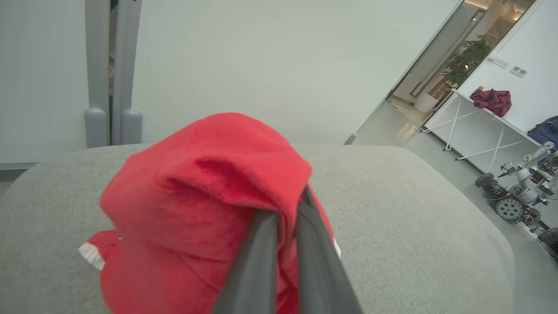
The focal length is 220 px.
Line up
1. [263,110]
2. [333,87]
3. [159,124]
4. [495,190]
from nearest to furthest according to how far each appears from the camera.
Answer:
[159,124] → [263,110] → [333,87] → [495,190]

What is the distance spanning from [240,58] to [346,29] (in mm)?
338

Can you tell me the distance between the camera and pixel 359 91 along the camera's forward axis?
34.84 inches

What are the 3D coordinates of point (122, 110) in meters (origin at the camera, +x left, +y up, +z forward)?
(0.367, 0.105, 0.497)

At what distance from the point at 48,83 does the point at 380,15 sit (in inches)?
33.85

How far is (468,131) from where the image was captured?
2.990m

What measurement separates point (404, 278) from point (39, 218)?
42.5 cm

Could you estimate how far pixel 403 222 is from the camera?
39.7 centimetres

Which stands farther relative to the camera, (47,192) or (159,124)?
(159,124)

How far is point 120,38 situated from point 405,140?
10.147 feet

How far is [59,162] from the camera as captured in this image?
0.238m

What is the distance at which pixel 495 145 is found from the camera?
2.709m

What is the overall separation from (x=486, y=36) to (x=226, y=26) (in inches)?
184.45

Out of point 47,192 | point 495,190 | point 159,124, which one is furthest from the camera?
point 495,190

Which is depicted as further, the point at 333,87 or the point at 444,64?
the point at 444,64

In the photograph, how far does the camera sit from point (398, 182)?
533 millimetres

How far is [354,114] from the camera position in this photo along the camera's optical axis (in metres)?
0.996

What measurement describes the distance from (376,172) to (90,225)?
52.4 cm

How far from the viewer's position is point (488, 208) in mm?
2154

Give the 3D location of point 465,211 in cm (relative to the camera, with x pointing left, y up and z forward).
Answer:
(-53.8, -16.1, 59.9)

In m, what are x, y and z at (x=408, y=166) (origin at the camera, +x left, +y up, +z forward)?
(-0.400, -0.034, 0.653)

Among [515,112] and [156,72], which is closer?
[156,72]

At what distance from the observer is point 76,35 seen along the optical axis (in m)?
0.367
